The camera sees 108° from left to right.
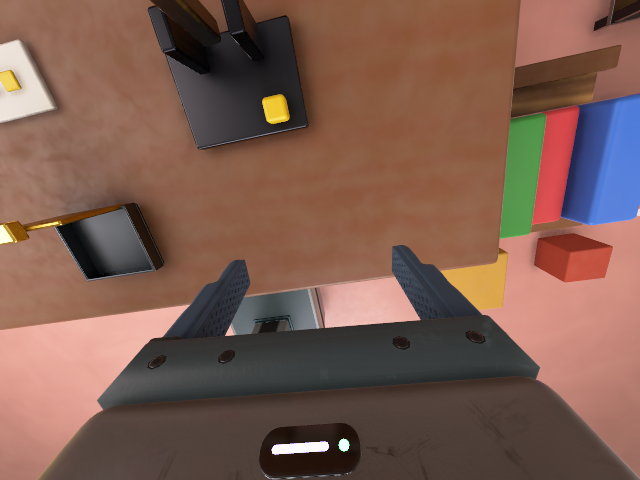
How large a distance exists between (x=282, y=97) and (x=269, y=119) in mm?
29

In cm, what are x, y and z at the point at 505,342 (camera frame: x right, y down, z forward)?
(5.0, 2.8, 6.3)

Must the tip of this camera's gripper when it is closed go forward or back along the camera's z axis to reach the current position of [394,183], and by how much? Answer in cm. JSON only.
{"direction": "forward", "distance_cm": 18.2}

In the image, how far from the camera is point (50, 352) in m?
1.634

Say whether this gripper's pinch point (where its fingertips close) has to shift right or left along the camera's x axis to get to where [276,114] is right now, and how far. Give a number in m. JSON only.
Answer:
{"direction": "left", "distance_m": 0.052}

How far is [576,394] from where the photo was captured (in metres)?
1.547

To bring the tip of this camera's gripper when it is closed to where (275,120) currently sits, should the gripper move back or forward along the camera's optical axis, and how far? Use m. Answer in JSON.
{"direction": "forward", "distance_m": 0.123}

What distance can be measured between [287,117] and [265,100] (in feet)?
0.101

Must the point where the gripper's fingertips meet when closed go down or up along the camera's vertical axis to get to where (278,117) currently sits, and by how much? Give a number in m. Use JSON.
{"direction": "up", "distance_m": 0.167}

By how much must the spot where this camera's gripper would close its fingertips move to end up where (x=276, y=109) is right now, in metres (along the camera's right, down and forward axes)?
(-0.052, -0.175, 0.117)

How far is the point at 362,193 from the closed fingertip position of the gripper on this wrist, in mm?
219

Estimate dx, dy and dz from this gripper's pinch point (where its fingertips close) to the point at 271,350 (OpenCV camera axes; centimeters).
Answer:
(-1.4, 1.5, -9.5)

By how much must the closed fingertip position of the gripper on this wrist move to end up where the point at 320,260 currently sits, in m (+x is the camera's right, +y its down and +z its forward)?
(0.001, 0.017, 0.233)

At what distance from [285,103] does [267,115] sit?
0.026 metres

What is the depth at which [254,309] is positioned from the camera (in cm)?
109.6

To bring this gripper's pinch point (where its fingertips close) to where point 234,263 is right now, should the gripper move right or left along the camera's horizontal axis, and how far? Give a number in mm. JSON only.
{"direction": "left", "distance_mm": 56}

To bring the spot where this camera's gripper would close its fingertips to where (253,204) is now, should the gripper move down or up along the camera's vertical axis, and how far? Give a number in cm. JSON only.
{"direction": "up", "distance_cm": 7.4}

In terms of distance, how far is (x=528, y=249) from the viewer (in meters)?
1.205

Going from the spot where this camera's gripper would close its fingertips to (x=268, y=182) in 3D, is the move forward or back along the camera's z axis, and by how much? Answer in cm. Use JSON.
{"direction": "forward", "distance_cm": 19.0}

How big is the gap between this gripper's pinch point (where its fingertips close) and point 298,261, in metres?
0.239
